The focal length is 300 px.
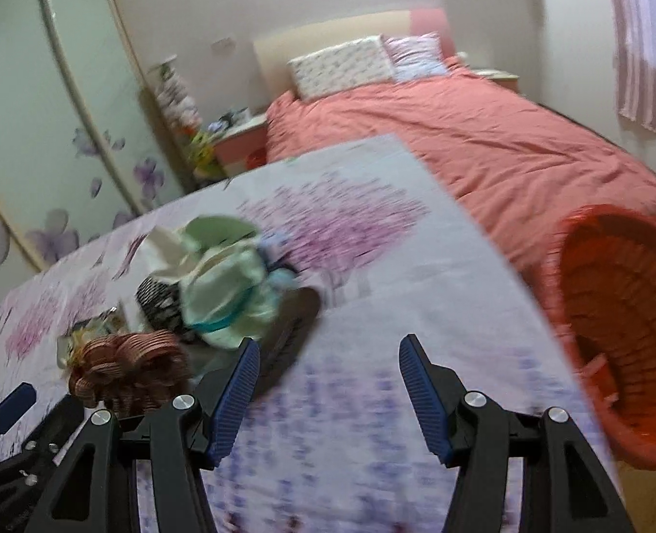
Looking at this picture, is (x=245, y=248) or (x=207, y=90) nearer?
(x=245, y=248)

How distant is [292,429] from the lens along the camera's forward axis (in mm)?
163

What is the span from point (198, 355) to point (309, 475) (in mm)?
121

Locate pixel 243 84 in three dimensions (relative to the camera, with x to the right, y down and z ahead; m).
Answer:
(-0.631, -1.349, 1.868)

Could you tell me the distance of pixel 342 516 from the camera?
11.8 centimetres

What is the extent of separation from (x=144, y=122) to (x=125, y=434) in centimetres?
233.0

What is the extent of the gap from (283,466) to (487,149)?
1043 mm

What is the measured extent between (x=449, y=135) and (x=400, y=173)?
0.84 m

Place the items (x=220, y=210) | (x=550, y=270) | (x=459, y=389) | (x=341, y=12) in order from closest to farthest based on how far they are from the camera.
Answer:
(x=459, y=389), (x=550, y=270), (x=220, y=210), (x=341, y=12)

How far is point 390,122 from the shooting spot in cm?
120.4

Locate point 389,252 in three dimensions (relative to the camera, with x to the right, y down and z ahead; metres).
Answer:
(0.052, -0.012, 0.250)

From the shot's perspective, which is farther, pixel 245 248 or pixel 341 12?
pixel 341 12

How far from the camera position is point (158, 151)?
1848 mm

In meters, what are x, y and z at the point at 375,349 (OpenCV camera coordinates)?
(0.031, 0.054, 0.189)

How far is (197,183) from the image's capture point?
221.5 centimetres

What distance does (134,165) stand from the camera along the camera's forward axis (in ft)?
4.98

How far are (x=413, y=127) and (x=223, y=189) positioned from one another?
0.96 meters

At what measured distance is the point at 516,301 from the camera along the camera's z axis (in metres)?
0.18

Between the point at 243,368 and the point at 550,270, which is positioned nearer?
the point at 243,368

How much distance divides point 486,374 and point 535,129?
122.0cm

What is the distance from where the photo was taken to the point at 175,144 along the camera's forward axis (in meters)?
2.03

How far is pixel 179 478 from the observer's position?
4.7 centimetres

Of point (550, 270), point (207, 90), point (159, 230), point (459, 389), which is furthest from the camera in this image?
point (207, 90)
